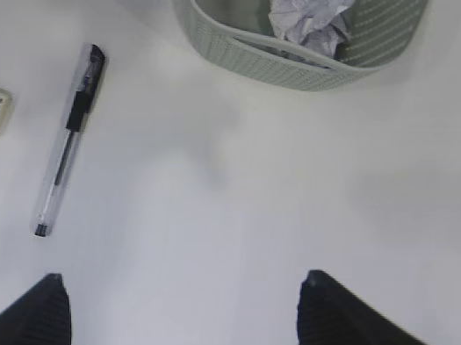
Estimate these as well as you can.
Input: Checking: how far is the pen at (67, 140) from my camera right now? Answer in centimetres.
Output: 32.7 cm
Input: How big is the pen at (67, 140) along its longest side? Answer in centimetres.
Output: 15.0 cm
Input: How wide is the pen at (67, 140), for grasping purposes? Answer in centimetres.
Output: 1.7 cm
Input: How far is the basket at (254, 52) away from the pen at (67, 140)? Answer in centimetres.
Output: 15.3 cm
